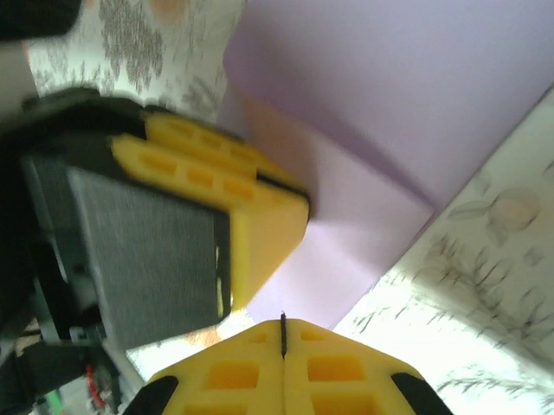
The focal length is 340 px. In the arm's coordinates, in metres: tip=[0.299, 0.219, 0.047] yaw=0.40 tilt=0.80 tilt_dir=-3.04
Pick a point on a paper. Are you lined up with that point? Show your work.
Paper: pixel (389, 104)
Spot straight below the gripper: (355, 291)
Gap right in the image ≈ 0.010 m
Gap up in the image ≈ 0.062 m
Image right, in the arm's axes = (cos(yaw), sin(yaw)) = (cos(0.40), sin(0.40)) = (0.921, 0.389)
Image up, in the arm's axes = (-sin(yaw), cos(yaw)) = (-0.389, 0.921)
Move = gap right · image right + gap up · image up = 0.010 · (0.921, 0.389) + 0.062 · (-0.389, 0.921) = (-0.015, 0.061) m
Target = tip + move = (0.299, 0.219) + (-0.015, 0.061) = (0.284, 0.280) m
Distance to move = √((-0.015)² + 0.061²) = 0.063 m
Lined up (within 0.02 m)? 0.063 ≥ 0.02, so no
